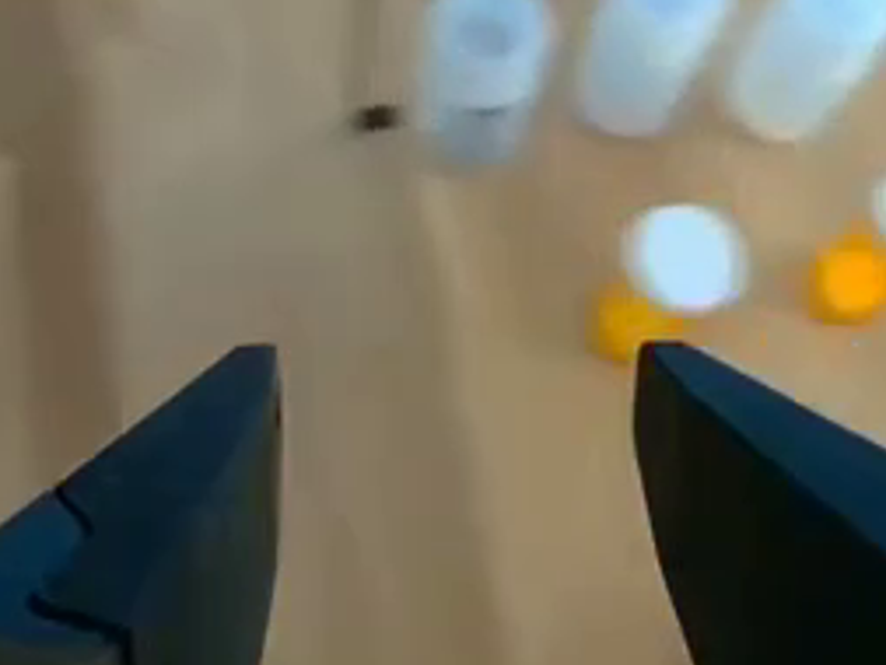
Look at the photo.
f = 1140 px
The real width of the white cap at 684,246 is roughly 28 millimetres.
In this image, the depth of the white cap at 684,246 is roughly 268 millimetres.
